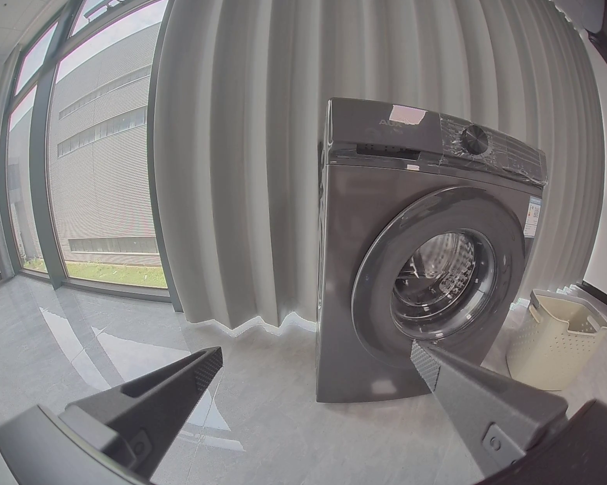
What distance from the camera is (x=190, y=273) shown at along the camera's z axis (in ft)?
2.784

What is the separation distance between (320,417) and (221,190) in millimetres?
864

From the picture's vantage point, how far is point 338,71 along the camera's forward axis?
2.046 feet

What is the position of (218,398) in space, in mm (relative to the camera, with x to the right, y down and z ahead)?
(-302, 540, 559)

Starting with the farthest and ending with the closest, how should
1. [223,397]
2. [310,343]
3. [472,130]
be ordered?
[310,343]
[223,397]
[472,130]

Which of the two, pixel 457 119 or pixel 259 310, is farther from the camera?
pixel 259 310

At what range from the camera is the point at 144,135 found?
0.845 metres

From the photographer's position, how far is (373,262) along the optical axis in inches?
14.22

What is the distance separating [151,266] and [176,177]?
0.794 m

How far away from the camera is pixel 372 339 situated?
41.3cm

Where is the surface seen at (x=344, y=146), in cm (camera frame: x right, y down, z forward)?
(7.0, -16.7, 32.6)

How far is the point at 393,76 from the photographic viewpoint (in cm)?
64.6

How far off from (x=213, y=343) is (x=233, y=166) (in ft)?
2.547

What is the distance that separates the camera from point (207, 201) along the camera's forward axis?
726 mm

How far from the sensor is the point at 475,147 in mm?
295

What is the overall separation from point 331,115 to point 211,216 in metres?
0.591

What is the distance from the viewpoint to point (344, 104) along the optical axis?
310 mm

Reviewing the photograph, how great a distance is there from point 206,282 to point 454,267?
0.957 meters

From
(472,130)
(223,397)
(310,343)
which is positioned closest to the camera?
(472,130)

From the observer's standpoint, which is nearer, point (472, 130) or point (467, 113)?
point (472, 130)

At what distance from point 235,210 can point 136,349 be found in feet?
2.646

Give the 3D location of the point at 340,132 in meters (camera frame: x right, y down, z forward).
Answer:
(0.061, -0.189, 0.317)

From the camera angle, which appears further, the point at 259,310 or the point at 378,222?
the point at 259,310
